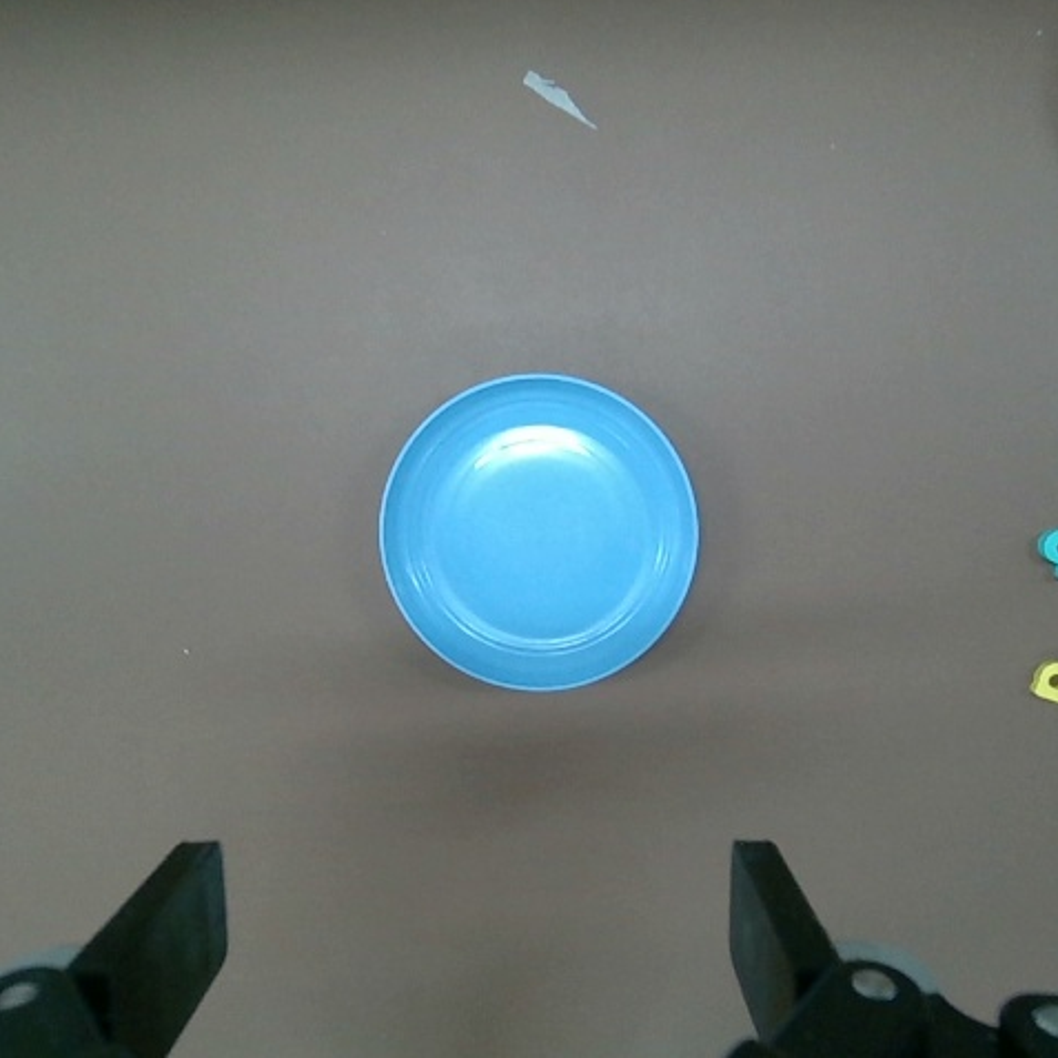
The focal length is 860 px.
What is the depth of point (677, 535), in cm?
54.3
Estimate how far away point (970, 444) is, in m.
0.546
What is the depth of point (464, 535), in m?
0.556
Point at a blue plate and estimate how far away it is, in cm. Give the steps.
Location: (540, 535)
Edge pixels: (380, 532), (697, 532)
Size in the image = 697 - 380 = 317 px
Actual size ≈ 19.9 cm
Depth = focal length * actual size / size in the image = 860 * 19.9 / 317 = 54.0 cm
